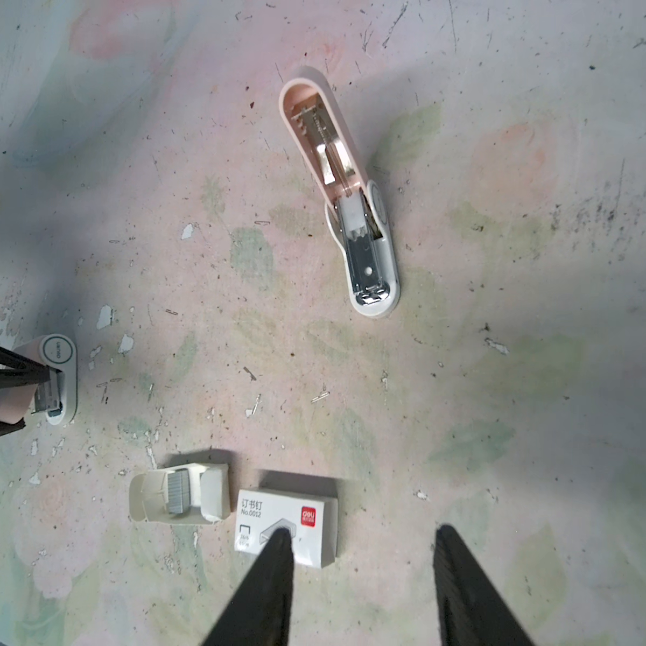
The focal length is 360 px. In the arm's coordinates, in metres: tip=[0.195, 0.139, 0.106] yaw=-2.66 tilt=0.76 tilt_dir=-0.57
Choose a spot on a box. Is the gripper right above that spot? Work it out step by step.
Box: at (268, 510)
Where the gripper would land: (354, 546)
Gap right in the picture ≈ -0.085 m
Gap up in the picture ≈ -0.018 m (as if seen from straight overhead; perspective puts the point's pixel above the landing spot)
Picture right, in the arm's axes = (cos(yaw), sin(yaw)) = (cos(-2.66), sin(-2.66)) = (-0.886, -0.463)
Picture up, in the arm's axes = (-sin(yaw), cos(yaw)) = (0.463, -0.886)
Move = gap right × picture right + gap up × picture up = -0.085 × (-0.886, -0.463) + (-0.018) × (0.463, -0.886) = (0.067, 0.055) m
New position = tip + move = (0.195, 0.139) + (0.067, 0.055) = (0.262, 0.194) m
Length of the move = √(0.067² + 0.055²) = 0.087 m
Lined up (within 0.02 m)? 0.087 ≥ 0.02, so no
